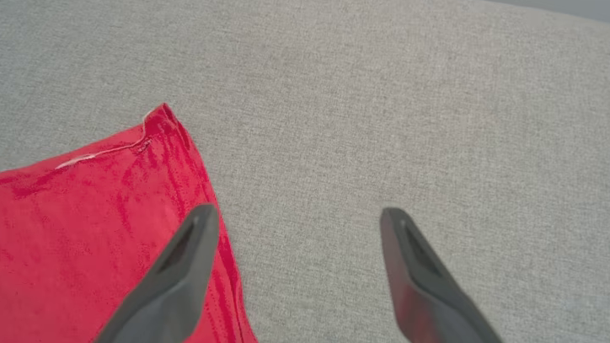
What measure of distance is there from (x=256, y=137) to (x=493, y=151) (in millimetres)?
164

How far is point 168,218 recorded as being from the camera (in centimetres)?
25.5

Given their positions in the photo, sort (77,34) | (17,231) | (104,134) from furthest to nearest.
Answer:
(77,34), (104,134), (17,231)

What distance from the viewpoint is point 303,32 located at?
346 millimetres

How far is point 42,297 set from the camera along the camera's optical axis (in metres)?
0.232

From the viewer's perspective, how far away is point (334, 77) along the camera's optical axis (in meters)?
0.320

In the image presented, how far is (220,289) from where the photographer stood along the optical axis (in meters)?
0.231

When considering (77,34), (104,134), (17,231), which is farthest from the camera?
(77,34)

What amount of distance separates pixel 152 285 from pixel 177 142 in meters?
0.211

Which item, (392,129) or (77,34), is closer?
(392,129)

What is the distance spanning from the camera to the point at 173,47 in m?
0.330

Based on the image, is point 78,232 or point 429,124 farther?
point 429,124

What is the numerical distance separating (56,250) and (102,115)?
102 mm

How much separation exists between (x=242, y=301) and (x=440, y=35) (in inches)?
10.44

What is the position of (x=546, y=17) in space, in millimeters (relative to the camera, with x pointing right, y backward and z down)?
(216, -382, -138)

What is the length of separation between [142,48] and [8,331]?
8.69 inches

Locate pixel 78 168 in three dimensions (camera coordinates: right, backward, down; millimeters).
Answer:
(-152, -270, -2)

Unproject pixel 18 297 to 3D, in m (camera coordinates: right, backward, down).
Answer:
(-0.167, -0.230, 0.074)

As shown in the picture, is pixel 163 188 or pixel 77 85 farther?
pixel 77 85

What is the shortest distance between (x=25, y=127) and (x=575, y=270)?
380 mm

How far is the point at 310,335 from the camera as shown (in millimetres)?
232

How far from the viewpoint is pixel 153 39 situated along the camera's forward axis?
334mm

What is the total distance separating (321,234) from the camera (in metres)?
0.258
